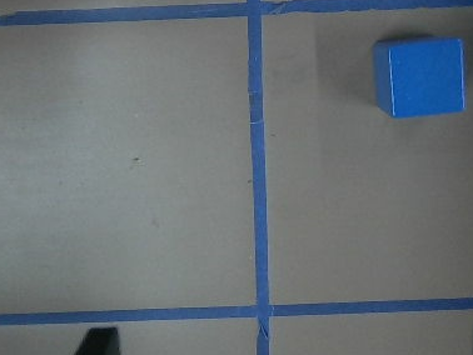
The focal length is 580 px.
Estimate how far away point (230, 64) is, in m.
0.432
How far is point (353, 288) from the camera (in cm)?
46.4
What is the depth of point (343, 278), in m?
0.463
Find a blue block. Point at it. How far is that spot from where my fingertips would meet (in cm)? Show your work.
Where the fingertips would meet: pixel (294, 340), depth ≈ 16.0 cm
Blue block: pixel (418, 70), depth ≈ 38.4 cm
Ahead = object depth − fingertip depth = 38.4 − 16.0 = 22.4 cm
Right of the fingertips ≈ 9.8 cm
Down from the fingertips ≈ -9.5 cm
Distance = √(ahead² + right² + down²) = √(22.4² + 9.8² + (-9.5)²) = 26.2 cm
